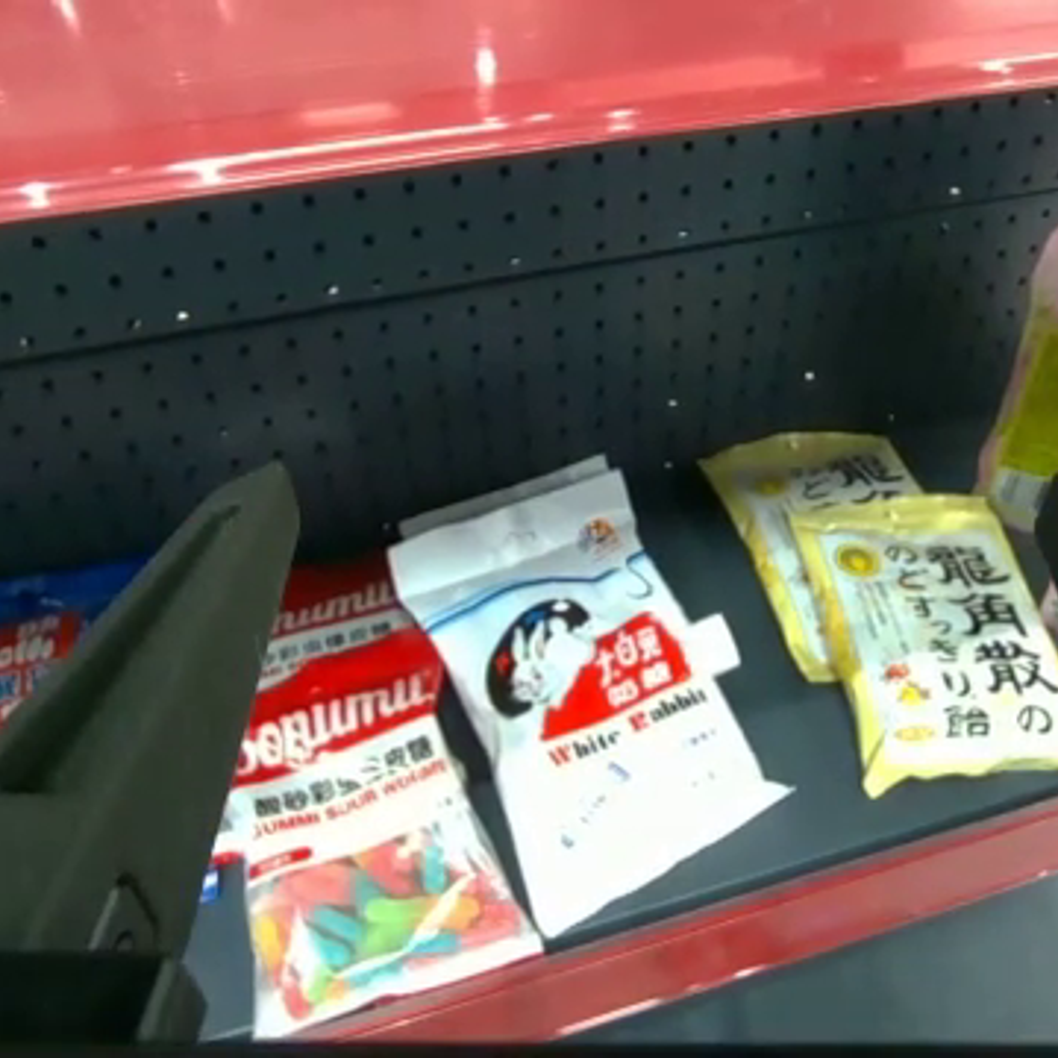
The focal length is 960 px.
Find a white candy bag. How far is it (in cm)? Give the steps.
Position in the image: (533, 592)
Edges: (481, 517), (667, 867)
Apparent size = sqrt((667 - 481)^2 + (867 - 517)^2) = 396 px
Real size ≈ 21.1 cm
Distance = focal length * real size / apparent size = 960 * 21.1 / 396 = 51.2 cm
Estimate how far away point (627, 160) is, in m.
0.507
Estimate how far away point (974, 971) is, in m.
0.814
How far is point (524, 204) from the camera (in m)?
0.507
